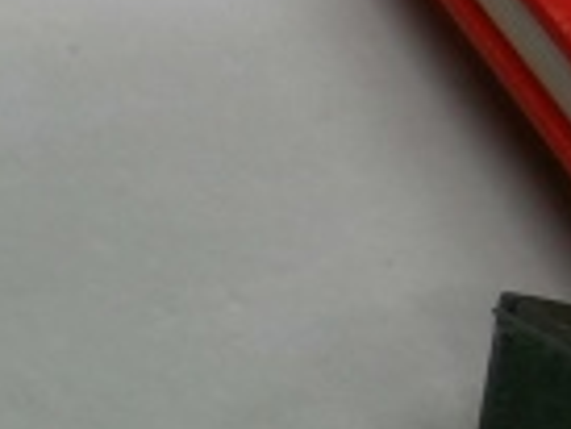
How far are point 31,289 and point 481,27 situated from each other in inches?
2.67

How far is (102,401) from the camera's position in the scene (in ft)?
0.349

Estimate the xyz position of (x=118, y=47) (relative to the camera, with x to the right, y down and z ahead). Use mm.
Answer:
(-25, -25, 135)

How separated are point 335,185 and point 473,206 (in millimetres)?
18

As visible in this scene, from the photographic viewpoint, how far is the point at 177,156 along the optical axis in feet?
0.417

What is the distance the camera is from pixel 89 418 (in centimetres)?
10.5

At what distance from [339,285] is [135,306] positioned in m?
0.027

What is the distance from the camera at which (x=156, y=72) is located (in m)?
0.134

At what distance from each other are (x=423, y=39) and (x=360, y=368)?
55mm

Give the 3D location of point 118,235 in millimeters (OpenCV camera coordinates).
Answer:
(-22, 3, 119)

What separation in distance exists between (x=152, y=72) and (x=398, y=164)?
3.7 centimetres

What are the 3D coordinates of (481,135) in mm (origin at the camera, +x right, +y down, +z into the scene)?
(26, -11, 138)

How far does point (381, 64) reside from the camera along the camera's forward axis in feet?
0.465

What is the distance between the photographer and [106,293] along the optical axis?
114 mm

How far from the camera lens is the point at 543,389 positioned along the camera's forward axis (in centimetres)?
8.6

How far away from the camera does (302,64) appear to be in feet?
0.457

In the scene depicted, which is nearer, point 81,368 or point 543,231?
point 81,368

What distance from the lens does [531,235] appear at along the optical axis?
130 millimetres
